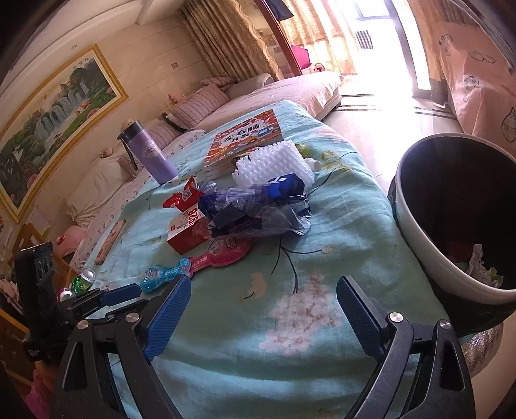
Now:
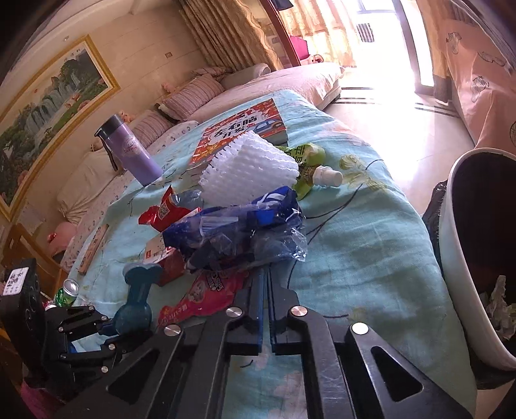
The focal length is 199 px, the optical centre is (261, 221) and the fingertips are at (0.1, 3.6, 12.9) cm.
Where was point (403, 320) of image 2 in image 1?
[362, 251]
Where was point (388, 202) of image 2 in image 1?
[353, 178]
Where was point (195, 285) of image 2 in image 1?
[215, 243]
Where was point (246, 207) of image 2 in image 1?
[262, 184]
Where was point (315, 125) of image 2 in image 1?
[306, 130]
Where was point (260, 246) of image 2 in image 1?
[268, 213]
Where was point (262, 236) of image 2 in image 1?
[270, 205]
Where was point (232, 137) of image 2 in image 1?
[239, 141]
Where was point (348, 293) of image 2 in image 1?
[321, 237]
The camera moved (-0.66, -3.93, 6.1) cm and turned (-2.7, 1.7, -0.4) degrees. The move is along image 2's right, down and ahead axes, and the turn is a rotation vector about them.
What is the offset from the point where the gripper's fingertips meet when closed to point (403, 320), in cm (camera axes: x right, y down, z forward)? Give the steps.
In image 1: (362, 251)
Lens distortion: too large to triangulate
Depth ≈ 8.2 cm
Right of the camera ≈ 8.2 cm
Down from the camera ≈ 5.7 cm
Offset = (right, down, depth) - fingertips = (8.2, 5.7, 8.2) - (0.1, 3.6, 12.9) = (8.1, 2.1, -4.7) cm
If I closed now, would that point be between the fingertips? no
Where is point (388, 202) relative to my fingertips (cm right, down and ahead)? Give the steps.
In image 1: (353, 178)
Lens distortion: too large to triangulate
Depth ≈ 13.2 cm
Right of the camera ≈ 9.9 cm
Down from the camera ≈ -1.5 cm
Offset = (right, down, depth) - fingertips = (9.9, -1.5, 13.2) - (0.1, 3.6, 12.9) = (9.8, -5.1, 0.3) cm
If I closed now, would that point be between the fingertips? no
